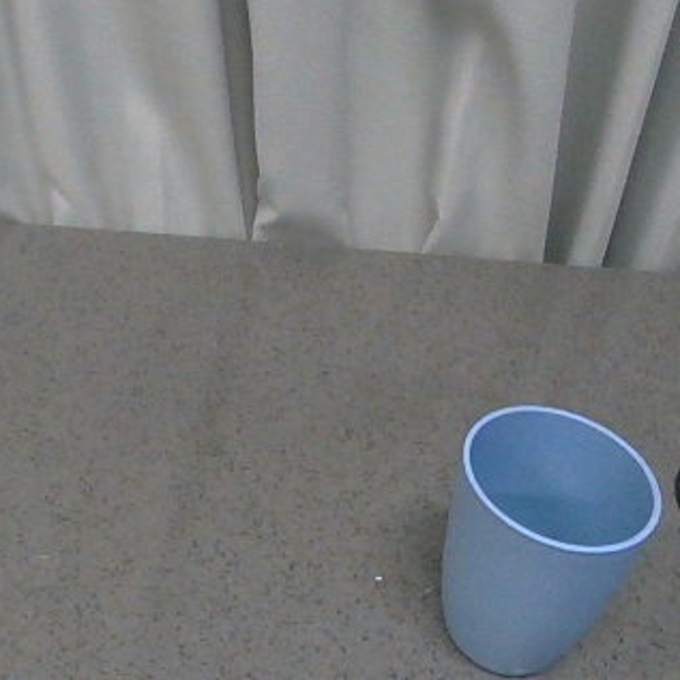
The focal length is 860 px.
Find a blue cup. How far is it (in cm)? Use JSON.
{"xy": [545, 545], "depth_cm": 31.3}
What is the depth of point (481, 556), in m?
0.341
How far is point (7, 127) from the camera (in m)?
0.646
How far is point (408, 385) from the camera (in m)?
0.553
